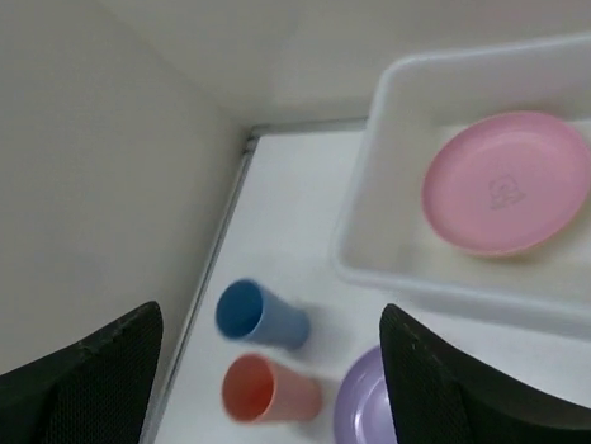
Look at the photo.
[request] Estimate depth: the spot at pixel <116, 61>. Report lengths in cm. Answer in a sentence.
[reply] The spot at pixel <116, 61> sits 79.5cm from the camera.
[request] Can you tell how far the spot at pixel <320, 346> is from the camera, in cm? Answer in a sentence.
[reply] Looking through the camera, the spot at pixel <320, 346> is about 71.1cm away.
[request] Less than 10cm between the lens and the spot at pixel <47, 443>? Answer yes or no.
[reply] Yes.
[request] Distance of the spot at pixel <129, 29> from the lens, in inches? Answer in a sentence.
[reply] The estimated depth of the spot at pixel <129, 29> from the camera is 31.4in.
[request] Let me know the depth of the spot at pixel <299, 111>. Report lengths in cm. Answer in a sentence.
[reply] Looking through the camera, the spot at pixel <299, 111> is about 88.6cm away.
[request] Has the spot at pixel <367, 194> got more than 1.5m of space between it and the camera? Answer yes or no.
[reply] No.
